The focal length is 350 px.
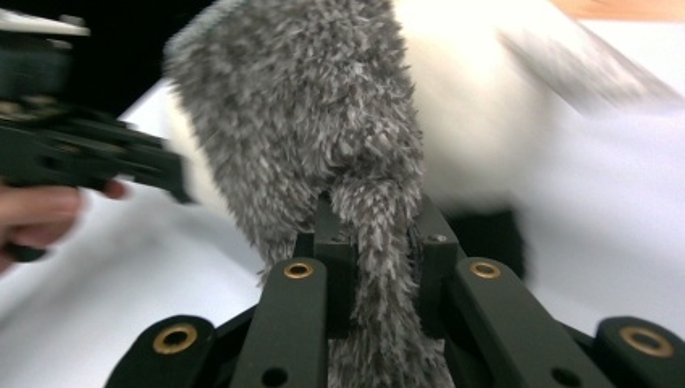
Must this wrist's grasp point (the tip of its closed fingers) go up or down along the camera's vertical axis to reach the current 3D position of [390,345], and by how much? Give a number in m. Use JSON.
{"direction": "down", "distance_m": 0.028}

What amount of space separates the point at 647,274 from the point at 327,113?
18.0 cm

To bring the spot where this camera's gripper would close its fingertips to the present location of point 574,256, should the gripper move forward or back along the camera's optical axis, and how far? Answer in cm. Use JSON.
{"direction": "forward", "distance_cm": 7.2}

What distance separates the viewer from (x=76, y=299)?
0.313m

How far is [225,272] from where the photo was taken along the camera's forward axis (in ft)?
0.878

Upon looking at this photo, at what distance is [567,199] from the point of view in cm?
20.3

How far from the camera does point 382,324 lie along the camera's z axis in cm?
7.9

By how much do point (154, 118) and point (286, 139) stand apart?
43.3 cm

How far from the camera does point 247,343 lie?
0.053 m

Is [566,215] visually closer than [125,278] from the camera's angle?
Yes

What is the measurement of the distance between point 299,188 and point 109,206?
1.216 ft

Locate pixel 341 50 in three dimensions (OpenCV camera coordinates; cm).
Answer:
(0.0, -3.7, 9.0)

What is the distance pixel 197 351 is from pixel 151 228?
0.322 meters

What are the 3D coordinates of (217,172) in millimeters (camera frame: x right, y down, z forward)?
(-38, -7, 107)

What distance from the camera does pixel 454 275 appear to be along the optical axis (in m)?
0.073

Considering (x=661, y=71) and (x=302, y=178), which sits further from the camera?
(x=661, y=71)

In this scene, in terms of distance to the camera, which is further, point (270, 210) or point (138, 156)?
point (138, 156)

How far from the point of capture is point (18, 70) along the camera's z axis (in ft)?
0.676

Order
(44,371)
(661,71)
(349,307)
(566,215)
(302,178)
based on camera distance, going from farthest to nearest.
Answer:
(44,371)
(661,71)
(566,215)
(302,178)
(349,307)

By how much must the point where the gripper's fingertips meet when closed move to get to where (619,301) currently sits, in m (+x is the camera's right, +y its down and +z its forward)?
(0.124, 0.045, 0.054)

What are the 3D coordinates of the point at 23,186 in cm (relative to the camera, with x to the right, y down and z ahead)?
(-19.3, -0.4, 21.2)

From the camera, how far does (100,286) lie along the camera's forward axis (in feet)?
1.023

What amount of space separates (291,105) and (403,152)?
0.032m

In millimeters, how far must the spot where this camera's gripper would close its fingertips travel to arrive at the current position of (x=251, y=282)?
169

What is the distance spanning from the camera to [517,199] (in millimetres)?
214

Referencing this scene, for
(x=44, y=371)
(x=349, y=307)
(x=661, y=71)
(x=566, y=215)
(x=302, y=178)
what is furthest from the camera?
(x=44, y=371)

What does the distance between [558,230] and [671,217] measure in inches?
2.01
